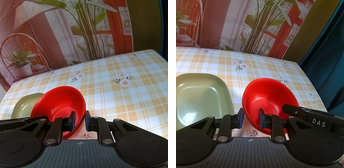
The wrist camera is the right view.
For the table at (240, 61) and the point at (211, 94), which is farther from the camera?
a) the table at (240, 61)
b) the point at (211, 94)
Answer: a)
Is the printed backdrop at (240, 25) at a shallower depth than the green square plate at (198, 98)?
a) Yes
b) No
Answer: b)
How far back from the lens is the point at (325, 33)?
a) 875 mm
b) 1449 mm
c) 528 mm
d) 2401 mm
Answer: c)
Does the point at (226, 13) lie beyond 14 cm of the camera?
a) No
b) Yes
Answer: b)
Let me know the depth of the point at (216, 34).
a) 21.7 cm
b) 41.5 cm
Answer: b)
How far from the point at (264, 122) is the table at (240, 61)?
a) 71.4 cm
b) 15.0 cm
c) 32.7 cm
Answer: c)
